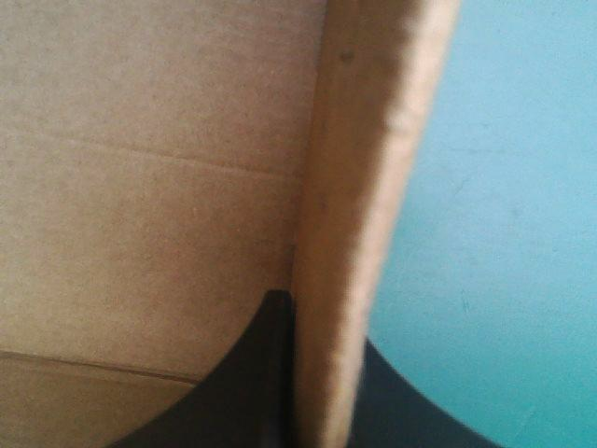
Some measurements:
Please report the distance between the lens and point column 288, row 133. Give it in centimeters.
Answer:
15.5 centimeters
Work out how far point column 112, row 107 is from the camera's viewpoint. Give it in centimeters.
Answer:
15.2 centimeters
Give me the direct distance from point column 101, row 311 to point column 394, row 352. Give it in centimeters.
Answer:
10.8 centimeters
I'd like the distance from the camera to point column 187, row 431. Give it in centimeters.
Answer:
6.1 centimeters
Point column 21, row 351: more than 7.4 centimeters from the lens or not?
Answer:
yes
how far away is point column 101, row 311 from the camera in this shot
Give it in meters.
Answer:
0.168 meters
